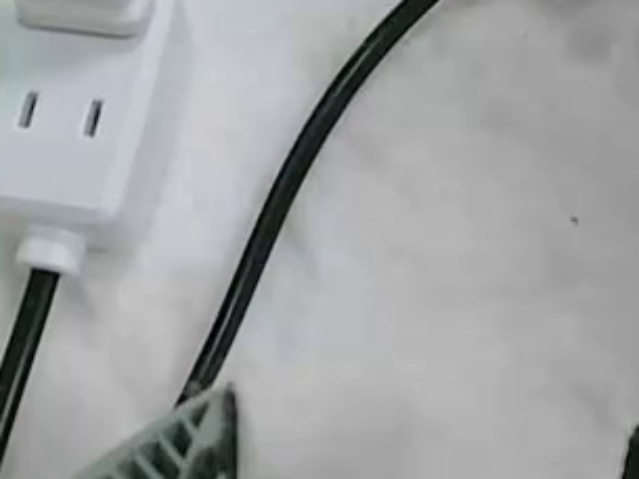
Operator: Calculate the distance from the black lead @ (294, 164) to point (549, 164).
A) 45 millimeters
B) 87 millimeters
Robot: A)
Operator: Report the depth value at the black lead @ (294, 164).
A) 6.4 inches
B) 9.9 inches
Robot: A)
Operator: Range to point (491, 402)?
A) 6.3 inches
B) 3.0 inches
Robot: A)
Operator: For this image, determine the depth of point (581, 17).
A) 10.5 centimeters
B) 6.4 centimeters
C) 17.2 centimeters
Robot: C)
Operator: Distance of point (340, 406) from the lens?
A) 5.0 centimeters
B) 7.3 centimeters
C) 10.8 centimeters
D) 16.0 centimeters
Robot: D)
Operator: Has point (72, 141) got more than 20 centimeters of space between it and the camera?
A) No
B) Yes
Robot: A)
